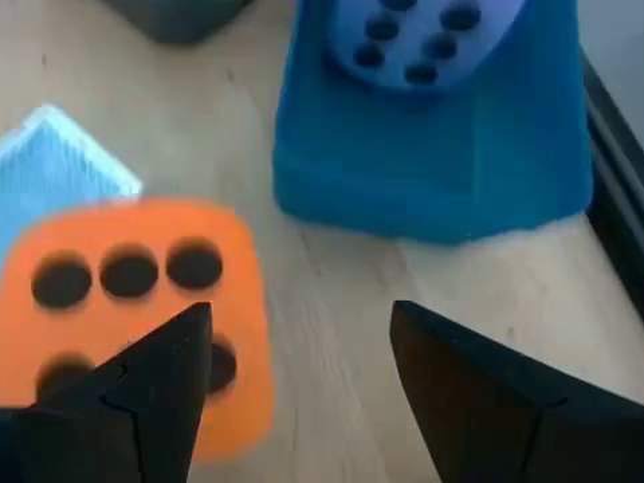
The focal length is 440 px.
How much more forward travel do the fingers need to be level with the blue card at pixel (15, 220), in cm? The blue card at pixel (15, 220): 8.5 cm.
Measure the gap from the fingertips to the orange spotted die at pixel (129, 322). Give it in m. Distance is 0.048 m.
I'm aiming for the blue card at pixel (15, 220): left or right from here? Left, no doubt.
